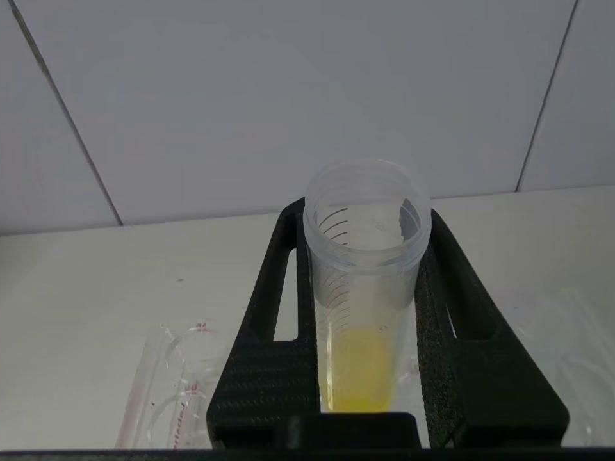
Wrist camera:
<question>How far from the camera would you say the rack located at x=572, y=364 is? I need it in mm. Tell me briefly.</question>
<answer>The distance from the camera to the rack located at x=572, y=364 is 275 millimeters.</answer>
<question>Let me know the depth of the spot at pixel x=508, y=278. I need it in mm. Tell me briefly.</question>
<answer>Measured from the camera, the spot at pixel x=508, y=278 is 334 millimeters away.</answer>
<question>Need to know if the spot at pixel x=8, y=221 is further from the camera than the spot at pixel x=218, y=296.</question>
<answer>yes</answer>
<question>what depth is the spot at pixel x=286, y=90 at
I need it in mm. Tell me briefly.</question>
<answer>The estimated depth of the spot at pixel x=286, y=90 from the camera is 335 millimeters.</answer>
